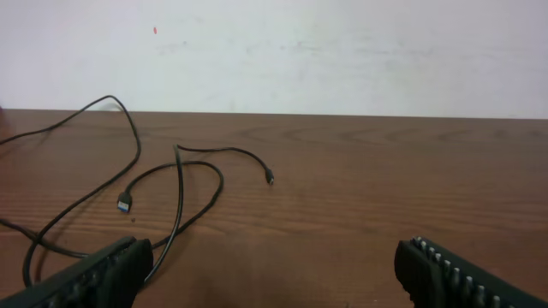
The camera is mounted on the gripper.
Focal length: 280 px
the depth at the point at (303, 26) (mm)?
I'd say 534 mm.

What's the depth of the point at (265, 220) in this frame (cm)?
34.0 cm from the camera.

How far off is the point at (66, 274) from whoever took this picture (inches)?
Roughly 2.6 in.

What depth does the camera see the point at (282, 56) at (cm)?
It's roughly 55.8 cm from the lens.

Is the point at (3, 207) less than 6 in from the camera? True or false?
false

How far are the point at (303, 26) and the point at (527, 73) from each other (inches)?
The distance is about 19.8 in.

